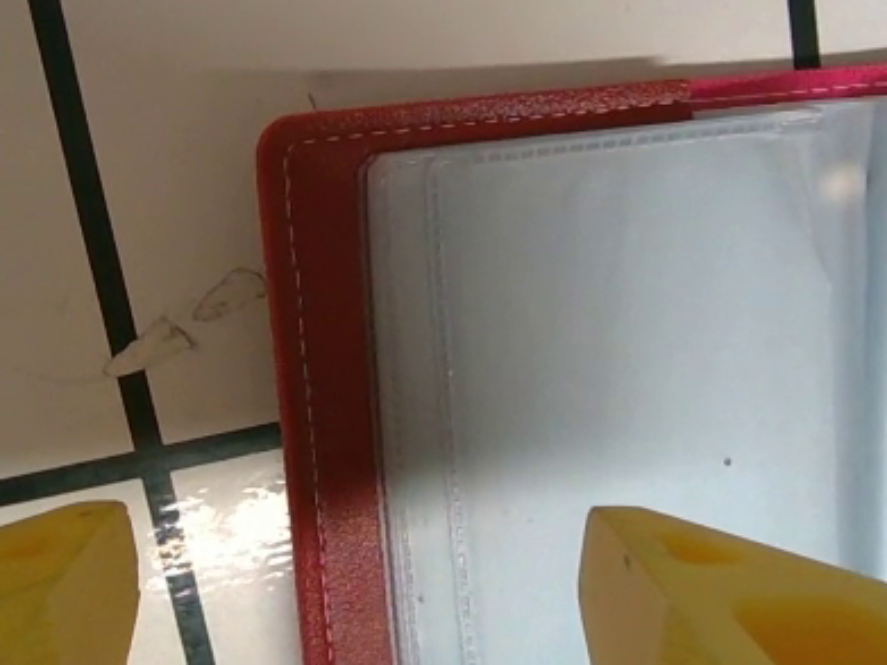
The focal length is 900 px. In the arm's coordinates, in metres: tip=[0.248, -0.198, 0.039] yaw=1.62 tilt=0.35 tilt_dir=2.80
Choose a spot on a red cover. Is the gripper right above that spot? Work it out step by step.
Red cover: at (311, 153)
Going straight down, the gripper lands at: (328, 443)
Error right in the image ≈ -0.002 m
Error up in the image ≈ 0.039 m
Image right, in the arm's axes = (cos(yaw), sin(yaw)) = (cos(1.62), sin(1.62)) = (-0.049, 0.999)
Image up, in the arm's axes = (-sin(yaw), cos(yaw)) = (-0.999, -0.049)
Move = error right × image right + error up × image up = -0.002 × (-0.049, 0.999) + 0.039 × (-0.999, -0.049) = (-0.039, -0.004) m
Goal = tip + move = (0.248, -0.198) + (-0.039, -0.004) = (0.209, -0.202) m
Distance to move = √((-0.039)² + (-0.004)²) = 0.039 m
Lined up (within 0.02 m)? 0.039 ≥ 0.02, so no
